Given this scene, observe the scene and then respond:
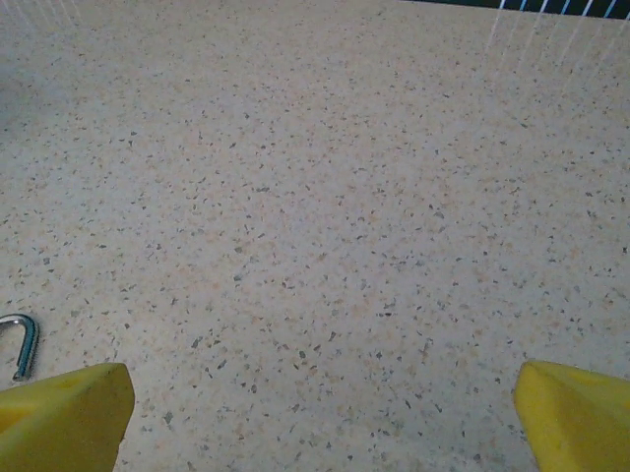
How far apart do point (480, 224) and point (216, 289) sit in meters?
0.14

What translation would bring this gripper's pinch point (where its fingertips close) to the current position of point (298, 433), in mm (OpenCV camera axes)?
(-8, 41, 56)

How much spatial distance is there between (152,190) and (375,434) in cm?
17.9

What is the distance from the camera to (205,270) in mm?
194

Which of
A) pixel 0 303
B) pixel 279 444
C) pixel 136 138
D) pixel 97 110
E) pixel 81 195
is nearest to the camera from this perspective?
pixel 279 444

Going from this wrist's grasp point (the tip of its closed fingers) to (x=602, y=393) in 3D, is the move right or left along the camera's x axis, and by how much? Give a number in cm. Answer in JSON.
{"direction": "right", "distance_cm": 5.2}

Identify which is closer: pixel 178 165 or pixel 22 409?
pixel 22 409

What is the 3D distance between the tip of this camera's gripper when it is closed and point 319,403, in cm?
7.0

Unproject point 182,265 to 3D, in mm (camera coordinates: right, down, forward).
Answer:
(-68, 13, 197)

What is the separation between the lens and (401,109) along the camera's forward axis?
0.897ft

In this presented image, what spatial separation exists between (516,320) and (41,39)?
0.44 meters

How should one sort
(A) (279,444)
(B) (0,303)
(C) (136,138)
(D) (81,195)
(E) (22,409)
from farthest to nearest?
(C) (136,138), (D) (81,195), (B) (0,303), (A) (279,444), (E) (22,409)

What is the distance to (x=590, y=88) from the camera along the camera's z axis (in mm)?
286

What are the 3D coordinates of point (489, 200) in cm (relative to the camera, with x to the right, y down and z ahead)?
(10.0, -2.3, 22.1)

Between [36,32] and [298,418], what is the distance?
1.368ft

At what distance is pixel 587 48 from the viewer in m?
0.32

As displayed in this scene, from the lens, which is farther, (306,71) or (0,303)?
(306,71)

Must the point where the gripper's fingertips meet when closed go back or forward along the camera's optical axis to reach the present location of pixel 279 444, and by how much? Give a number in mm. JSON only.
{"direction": "forward", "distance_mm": 53}

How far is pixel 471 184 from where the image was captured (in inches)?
8.97

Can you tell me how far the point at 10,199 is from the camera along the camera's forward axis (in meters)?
0.23

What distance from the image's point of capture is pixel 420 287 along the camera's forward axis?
18.7cm

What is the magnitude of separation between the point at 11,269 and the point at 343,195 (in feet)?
0.59

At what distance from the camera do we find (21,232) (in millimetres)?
212

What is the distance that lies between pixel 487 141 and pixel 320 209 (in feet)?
0.41

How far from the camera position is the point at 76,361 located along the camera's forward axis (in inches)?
6.59

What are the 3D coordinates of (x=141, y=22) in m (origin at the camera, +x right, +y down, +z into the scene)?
(-0.168, -0.209, 0.365)

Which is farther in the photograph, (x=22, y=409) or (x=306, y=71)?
(x=306, y=71)
